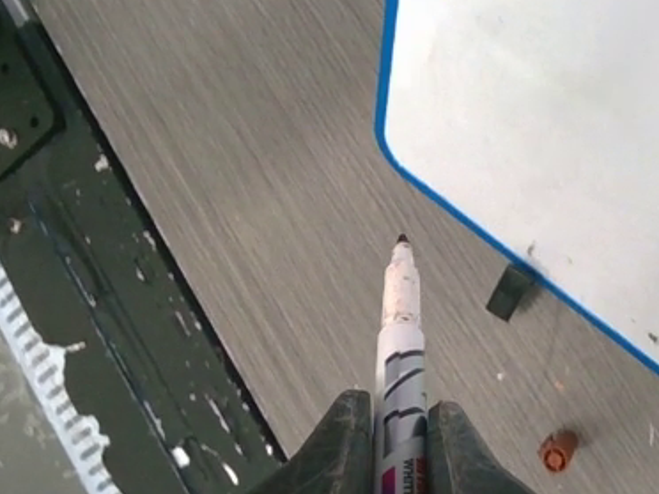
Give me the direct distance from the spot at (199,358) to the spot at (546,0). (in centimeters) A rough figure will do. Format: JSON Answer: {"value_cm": 28}
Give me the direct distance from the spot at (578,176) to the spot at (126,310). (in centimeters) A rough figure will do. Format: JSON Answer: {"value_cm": 29}
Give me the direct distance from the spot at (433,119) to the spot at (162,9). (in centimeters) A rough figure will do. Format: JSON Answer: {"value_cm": 21}
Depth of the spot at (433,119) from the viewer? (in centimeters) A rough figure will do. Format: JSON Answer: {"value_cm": 33}
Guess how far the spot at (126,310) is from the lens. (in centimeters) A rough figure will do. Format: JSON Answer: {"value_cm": 47}
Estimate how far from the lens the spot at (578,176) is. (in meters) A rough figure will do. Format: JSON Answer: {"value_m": 0.28}
